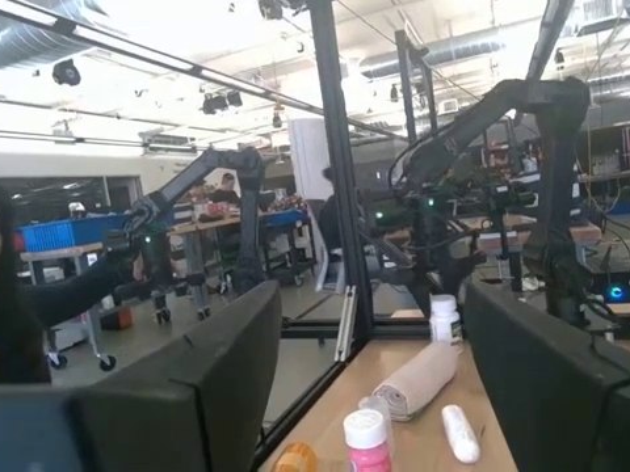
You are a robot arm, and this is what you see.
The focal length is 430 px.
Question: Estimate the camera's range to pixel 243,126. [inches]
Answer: Somewhere near 197.4 in.

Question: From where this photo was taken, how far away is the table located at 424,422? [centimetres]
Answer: Roughly 49.7 cm from the viewpoint.

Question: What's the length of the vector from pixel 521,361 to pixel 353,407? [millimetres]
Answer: My estimate is 531 mm.

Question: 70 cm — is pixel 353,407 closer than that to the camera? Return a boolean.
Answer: True

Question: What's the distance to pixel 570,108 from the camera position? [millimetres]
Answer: 635 mm or so.

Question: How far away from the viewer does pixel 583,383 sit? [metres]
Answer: It's about 0.061 m away.

